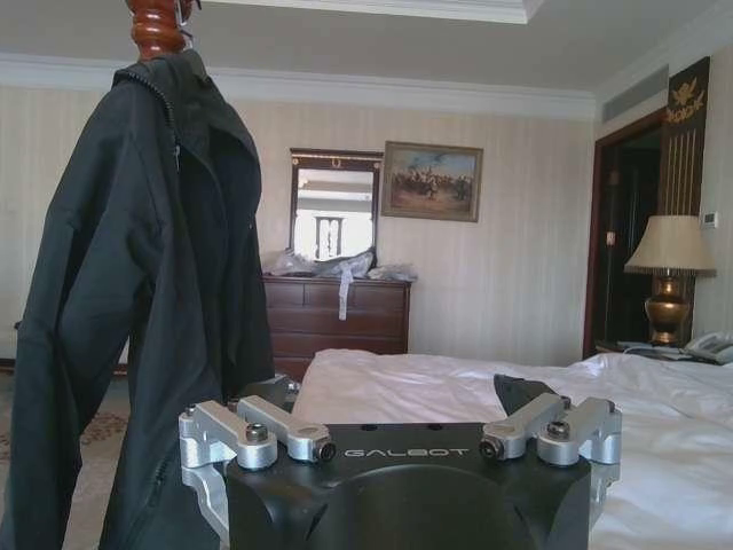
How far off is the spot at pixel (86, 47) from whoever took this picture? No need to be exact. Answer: Approx. 11 feet
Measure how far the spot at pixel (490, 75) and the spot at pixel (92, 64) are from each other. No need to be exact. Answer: Approx. 10 feet
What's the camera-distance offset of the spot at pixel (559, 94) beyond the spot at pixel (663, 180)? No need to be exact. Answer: Approx. 3 feet
